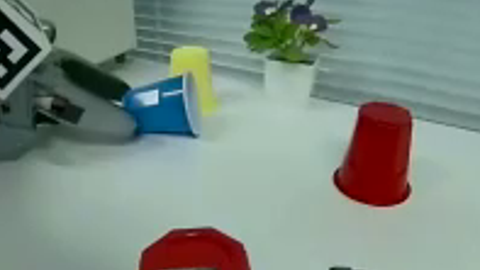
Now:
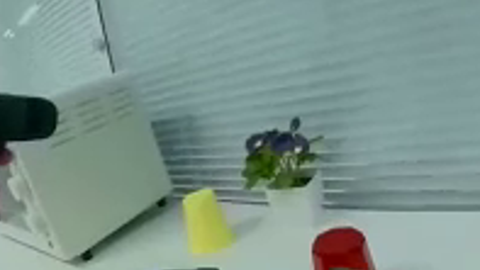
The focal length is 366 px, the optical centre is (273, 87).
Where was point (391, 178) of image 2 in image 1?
[378, 82]
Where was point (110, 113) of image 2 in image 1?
out of view
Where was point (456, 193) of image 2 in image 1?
[436, 110]
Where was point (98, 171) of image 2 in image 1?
[64, 6]
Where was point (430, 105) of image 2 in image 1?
[439, 22]
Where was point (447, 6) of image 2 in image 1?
out of view
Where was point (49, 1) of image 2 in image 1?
out of view
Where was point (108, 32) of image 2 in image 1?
out of view
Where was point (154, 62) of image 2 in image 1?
out of view
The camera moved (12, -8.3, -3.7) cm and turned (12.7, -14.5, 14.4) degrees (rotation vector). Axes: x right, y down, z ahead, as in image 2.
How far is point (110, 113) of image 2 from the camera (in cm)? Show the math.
Match in image 1: out of view, so can't triangulate
Estimated depth ≈ 60.8 cm
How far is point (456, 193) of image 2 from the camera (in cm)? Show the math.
Match in image 1: (436, 110)
Lens distortion: too large to triangulate
Estimated depth ≈ 45.6 cm
